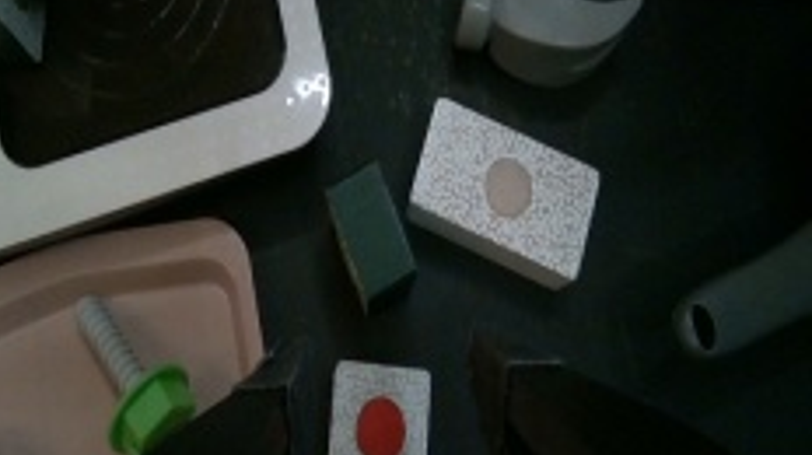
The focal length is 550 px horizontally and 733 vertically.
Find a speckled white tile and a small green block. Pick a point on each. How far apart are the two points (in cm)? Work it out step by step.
Speckled white tile: at (509, 190), depth ≈ 20.4 cm
Small green block: at (369, 232), depth ≈ 19.1 cm
Difference across the image ≈ 5.4 cm
Depth difference = 20.4 - 19.1 = 1.3 cm
Distance = √(difference across the image² + depth difference²) = √(5.4² + 1.3²) = 5.6 cm
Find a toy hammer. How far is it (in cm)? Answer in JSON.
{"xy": [551, 5], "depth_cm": 21.1}
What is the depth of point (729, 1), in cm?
23.9
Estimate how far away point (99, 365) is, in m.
0.206
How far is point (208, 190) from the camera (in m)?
0.218
